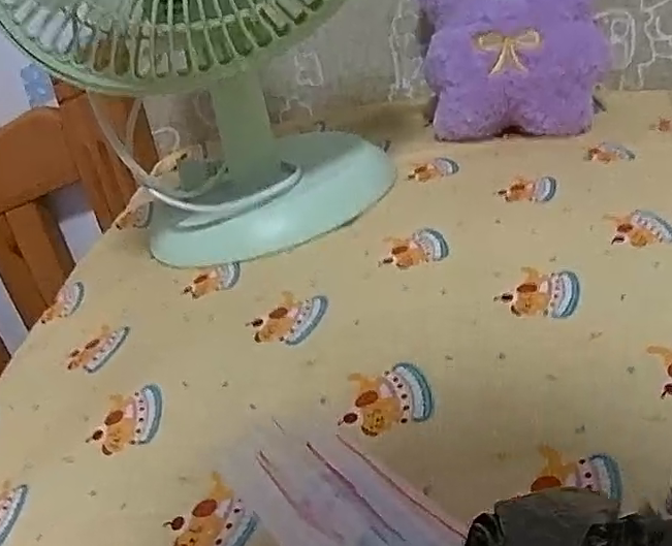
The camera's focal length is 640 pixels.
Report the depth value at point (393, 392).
23.7 centimetres

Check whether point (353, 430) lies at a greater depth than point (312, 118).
No

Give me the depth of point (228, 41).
30.1 centimetres

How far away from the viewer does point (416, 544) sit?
16.9 centimetres

